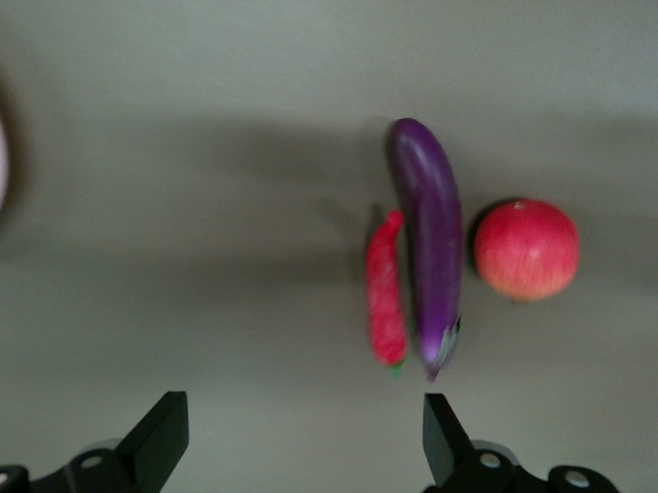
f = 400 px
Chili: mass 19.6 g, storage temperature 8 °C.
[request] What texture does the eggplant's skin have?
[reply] smooth and glossy
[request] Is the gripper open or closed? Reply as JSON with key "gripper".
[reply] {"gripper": "open"}
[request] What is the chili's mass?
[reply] 19.6 g
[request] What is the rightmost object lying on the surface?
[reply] a red apple
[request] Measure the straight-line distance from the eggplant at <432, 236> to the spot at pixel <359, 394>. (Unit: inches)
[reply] 7.5 in
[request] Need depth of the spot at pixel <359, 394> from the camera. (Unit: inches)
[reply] 15.9 in
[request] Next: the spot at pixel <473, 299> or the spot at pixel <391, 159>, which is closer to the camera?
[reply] the spot at pixel <391, 159>
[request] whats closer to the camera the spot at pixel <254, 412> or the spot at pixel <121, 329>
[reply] the spot at pixel <121, 329>
